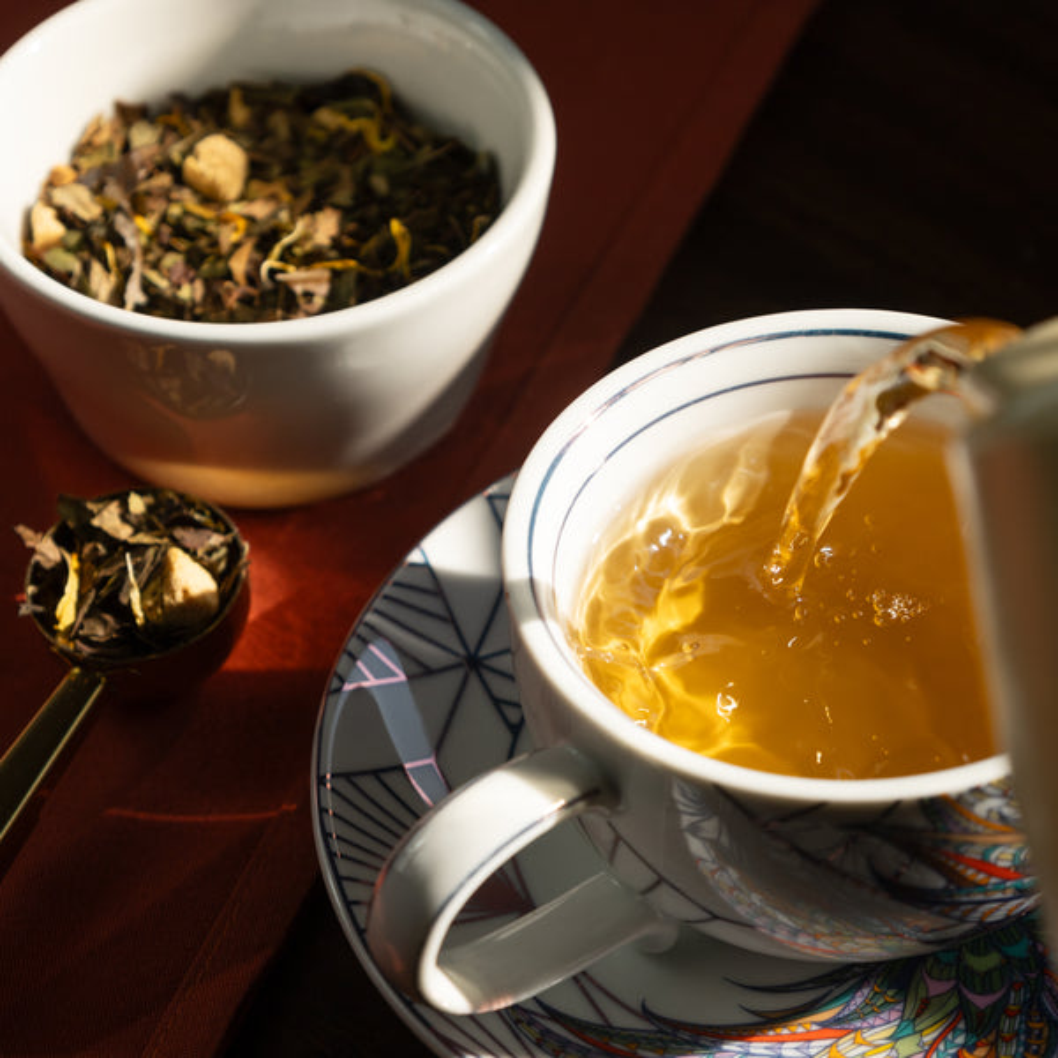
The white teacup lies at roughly 30.5 cm from the camera.
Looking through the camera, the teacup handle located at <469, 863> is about 29.4 cm away.
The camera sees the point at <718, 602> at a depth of 39.0 cm.
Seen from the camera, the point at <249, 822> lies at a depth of 40.3 cm.
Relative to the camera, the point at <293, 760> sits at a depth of 41.2 cm.
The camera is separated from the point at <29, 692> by 42.0 cm.
